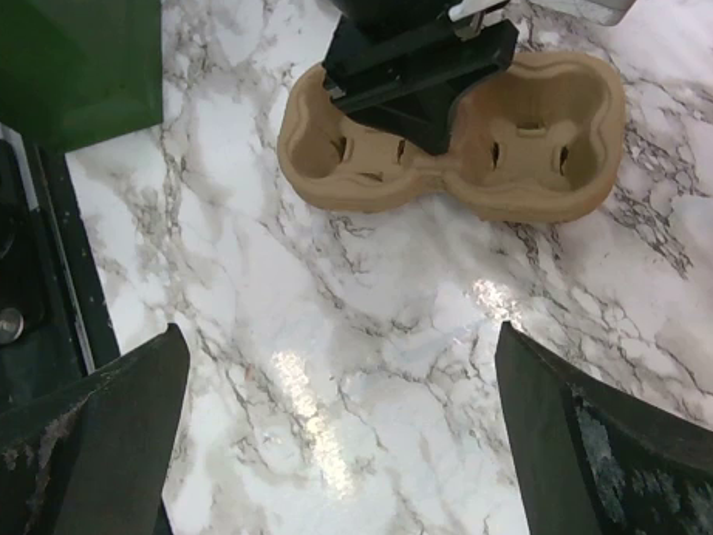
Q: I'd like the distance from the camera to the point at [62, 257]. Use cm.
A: 52 cm
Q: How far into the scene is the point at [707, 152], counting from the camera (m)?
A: 0.39 m
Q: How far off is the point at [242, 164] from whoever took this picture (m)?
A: 0.49 m
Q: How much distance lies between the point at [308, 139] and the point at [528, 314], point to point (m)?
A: 0.18 m
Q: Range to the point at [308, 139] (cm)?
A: 37 cm
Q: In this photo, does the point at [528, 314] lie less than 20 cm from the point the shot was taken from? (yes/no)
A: No
